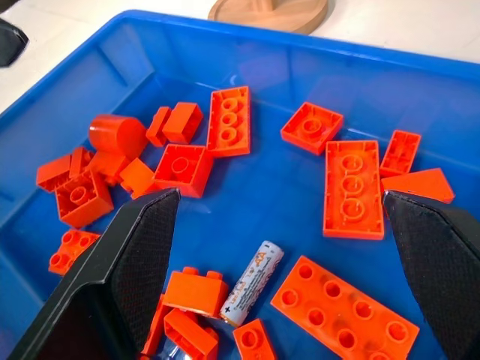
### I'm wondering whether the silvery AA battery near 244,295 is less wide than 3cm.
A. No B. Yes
B. Yes

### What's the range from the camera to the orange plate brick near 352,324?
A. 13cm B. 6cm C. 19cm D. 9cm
A. 13cm

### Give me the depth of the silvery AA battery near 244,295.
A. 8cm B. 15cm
B. 15cm

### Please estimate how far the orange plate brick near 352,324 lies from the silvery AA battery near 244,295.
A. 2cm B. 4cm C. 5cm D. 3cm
C. 5cm

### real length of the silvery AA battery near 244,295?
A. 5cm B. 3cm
A. 5cm

